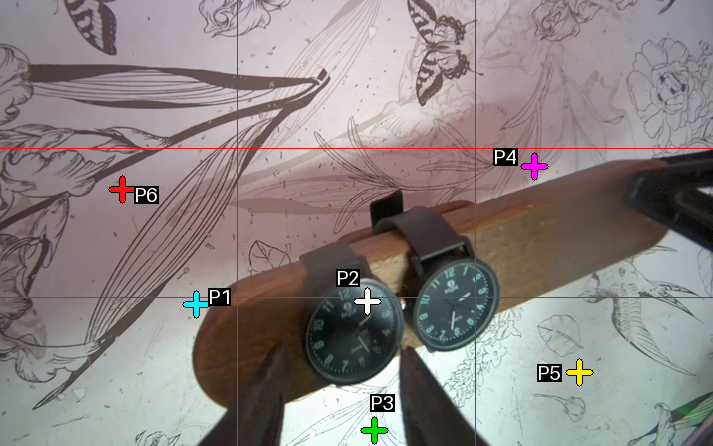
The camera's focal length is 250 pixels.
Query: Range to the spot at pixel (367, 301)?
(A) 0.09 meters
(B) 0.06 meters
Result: A
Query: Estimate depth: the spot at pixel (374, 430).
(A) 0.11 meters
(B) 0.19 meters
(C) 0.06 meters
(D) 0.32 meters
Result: B
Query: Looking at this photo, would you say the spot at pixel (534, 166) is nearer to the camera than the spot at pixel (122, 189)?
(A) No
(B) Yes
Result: A
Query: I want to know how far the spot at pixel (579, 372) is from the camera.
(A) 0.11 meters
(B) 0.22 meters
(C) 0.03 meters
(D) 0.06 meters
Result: B
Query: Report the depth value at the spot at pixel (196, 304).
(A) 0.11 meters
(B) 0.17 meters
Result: B
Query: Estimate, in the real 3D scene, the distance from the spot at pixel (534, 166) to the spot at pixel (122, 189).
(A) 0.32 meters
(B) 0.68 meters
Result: A
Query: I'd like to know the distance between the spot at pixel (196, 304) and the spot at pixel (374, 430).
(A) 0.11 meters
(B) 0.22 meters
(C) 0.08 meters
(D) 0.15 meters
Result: D
